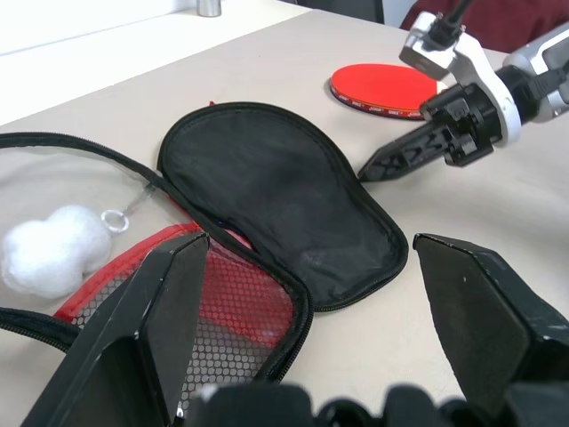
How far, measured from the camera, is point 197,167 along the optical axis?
0.318 m

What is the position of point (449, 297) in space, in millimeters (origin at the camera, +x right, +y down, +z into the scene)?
(40, 20, 85)

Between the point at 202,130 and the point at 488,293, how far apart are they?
0.331 meters

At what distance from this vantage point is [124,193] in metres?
0.292

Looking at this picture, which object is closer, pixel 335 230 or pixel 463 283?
pixel 463 283

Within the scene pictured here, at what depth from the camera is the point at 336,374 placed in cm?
20.2

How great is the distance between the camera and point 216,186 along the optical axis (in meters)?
0.303

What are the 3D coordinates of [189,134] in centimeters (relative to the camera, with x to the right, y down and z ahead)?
(-9.4, -8.1, 35.0)

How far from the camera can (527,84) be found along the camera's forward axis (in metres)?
0.249

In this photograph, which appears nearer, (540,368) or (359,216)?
(540,368)

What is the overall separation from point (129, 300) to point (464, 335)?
0.071m

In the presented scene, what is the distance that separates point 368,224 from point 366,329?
0.095 meters

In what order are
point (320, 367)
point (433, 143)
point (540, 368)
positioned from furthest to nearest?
1. point (433, 143)
2. point (320, 367)
3. point (540, 368)

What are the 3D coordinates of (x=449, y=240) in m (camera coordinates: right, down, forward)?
(0.043, 0.006, 0.090)

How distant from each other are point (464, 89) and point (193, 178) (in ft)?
0.750

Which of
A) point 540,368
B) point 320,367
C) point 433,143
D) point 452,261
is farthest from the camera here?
point 433,143

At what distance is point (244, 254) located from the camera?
0.823 feet

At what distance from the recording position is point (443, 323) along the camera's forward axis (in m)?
0.088

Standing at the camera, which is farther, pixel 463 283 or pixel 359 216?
pixel 359 216

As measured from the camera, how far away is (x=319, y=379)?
19.8 cm

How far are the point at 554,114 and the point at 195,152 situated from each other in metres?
0.295

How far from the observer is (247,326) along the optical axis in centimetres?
20.8

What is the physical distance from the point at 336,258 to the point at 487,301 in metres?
0.196
